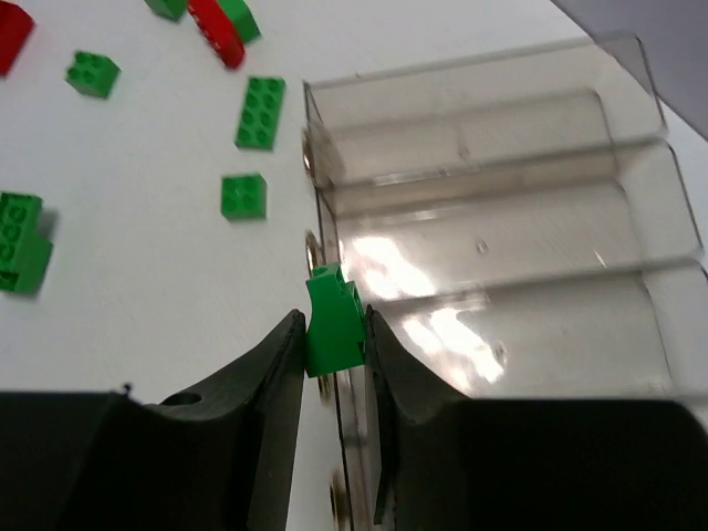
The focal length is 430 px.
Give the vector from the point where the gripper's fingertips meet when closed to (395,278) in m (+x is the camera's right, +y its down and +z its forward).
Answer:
(0.038, -0.012, 0.181)

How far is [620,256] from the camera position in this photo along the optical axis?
0.32 metres

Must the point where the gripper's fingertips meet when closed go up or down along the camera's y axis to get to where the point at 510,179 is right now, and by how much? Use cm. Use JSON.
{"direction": "up", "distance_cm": 8.7}

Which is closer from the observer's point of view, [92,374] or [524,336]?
[524,336]

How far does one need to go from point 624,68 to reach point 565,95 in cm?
4.5

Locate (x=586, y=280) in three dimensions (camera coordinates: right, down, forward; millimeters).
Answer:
(170, 6, 315)

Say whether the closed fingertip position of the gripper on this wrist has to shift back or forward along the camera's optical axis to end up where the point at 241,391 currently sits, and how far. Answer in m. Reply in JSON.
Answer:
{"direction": "back", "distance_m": 0.070}

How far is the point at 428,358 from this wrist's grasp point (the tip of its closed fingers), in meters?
0.18

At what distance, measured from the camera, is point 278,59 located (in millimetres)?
381

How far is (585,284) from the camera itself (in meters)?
0.31

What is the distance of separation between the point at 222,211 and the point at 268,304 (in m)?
0.08

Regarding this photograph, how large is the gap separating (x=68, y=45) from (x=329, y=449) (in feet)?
1.45

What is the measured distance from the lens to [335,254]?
32.7 centimetres

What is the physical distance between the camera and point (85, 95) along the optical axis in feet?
1.30

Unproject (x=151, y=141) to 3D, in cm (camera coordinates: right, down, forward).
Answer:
(-17.9, -11.5, 37.9)

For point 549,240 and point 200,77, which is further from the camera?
point 200,77

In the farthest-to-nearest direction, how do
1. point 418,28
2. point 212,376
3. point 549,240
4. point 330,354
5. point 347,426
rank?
point 418,28 → point 549,240 → point 347,426 → point 330,354 → point 212,376

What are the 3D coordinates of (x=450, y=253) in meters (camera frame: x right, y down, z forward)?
(0.073, -0.014, 0.330)

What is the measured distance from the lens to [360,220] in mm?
342

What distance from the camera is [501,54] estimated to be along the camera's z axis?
36.0 centimetres

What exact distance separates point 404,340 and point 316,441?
97 mm

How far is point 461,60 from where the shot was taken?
0.36 metres

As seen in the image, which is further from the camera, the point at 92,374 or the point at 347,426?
the point at 92,374

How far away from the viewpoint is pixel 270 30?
1.274 feet

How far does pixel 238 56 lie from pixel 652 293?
0.38 metres

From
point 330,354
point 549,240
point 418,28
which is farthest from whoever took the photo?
point 418,28

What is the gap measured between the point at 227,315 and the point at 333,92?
0.674 feet
